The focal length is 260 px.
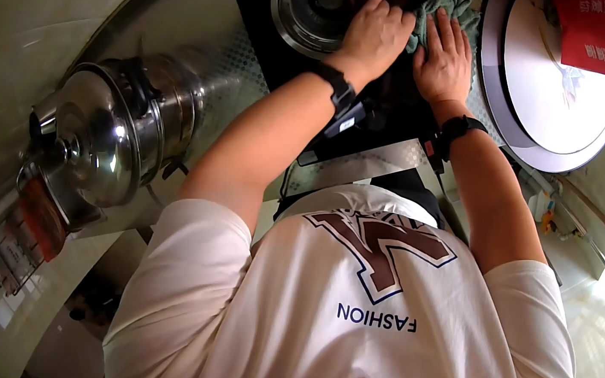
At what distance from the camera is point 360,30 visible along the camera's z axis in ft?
0.926

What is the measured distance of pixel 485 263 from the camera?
211mm

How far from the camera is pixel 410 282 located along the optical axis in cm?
19.2

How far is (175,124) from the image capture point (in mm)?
429

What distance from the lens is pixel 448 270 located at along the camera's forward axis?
0.636 feet

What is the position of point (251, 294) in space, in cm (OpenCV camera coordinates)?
(-3.9, 7.9, 18.4)

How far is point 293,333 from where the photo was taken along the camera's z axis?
0.161m

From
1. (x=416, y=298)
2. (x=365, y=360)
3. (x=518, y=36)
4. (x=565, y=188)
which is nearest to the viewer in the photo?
(x=365, y=360)

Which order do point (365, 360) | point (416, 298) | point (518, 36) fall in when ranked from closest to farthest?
point (365, 360), point (416, 298), point (518, 36)

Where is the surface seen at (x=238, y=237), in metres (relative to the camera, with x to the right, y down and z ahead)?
(-0.055, 0.041, 0.217)

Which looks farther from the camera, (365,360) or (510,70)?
(510,70)

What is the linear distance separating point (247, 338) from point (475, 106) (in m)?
0.478

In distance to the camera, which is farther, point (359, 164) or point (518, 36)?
point (359, 164)

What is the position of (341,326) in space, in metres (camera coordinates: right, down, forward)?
(0.026, 0.100, 0.171)

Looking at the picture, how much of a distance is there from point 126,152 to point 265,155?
232mm

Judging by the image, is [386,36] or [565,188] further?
[565,188]

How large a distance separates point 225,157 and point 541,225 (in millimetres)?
1056

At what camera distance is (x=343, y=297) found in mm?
183

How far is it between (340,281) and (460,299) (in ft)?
0.325

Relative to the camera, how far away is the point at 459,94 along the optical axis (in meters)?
0.333

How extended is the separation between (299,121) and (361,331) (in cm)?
22.1

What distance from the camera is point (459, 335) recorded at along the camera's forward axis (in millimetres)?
141

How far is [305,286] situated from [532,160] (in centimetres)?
51.0
